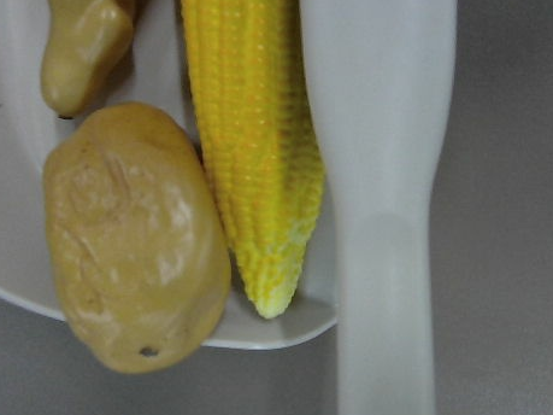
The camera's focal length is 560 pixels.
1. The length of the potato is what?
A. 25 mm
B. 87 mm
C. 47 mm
B
